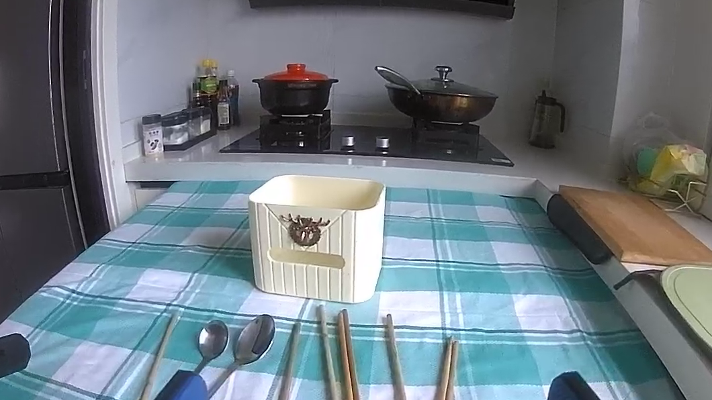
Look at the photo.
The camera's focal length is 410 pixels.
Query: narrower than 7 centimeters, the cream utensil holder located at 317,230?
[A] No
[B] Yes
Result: A
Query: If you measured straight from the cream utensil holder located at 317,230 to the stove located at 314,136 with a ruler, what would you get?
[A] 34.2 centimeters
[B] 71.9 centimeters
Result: B
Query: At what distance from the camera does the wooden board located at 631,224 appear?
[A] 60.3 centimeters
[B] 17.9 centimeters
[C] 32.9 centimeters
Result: A
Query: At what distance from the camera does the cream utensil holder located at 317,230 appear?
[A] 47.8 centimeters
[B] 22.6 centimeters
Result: A
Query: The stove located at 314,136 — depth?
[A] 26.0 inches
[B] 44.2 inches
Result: B
